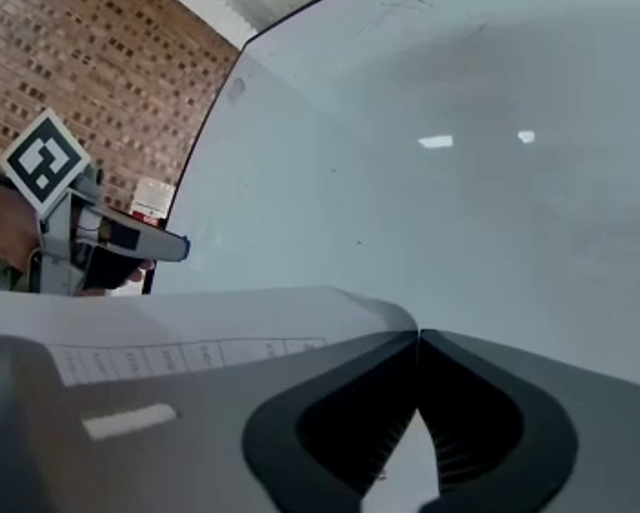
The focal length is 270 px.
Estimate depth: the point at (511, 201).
Approx. 15.6cm
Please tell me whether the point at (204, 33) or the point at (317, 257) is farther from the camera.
The point at (204, 33)
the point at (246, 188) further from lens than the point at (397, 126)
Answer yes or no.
Yes
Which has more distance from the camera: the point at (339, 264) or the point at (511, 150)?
The point at (339, 264)
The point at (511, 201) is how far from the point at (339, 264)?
Approx. 16.5cm
